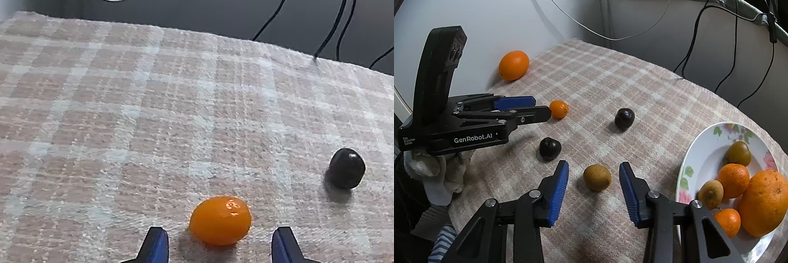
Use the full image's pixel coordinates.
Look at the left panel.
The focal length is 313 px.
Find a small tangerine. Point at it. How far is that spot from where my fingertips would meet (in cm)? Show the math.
Where the fingertips would meet: at (220, 236), depth ≈ 13.1 cm
Small tangerine: at (221, 221), depth ≈ 14.0 cm
Forward = object depth − fingertip depth = 14.0 − 13.1 = 0.9 cm
Right of the fingertips ≈ 0.0 cm
Down from the fingertips ≈ -0.4 cm
Total distance = √(forward² + right² + down²) = √(0.9² + 0.0² + (-0.4)²) = 1.0 cm
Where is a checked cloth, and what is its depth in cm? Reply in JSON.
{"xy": [125, 102], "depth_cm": 19.8}
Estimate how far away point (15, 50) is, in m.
0.212
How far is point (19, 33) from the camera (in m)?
0.227
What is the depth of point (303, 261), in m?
0.095
